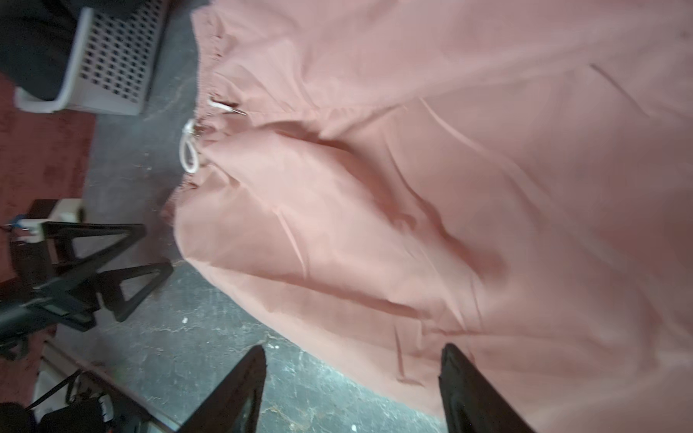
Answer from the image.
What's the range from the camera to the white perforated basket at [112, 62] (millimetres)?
402
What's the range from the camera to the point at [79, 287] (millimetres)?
275
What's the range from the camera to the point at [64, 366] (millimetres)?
491
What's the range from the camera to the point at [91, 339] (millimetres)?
457
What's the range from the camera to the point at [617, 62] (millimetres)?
168
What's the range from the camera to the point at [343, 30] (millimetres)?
237
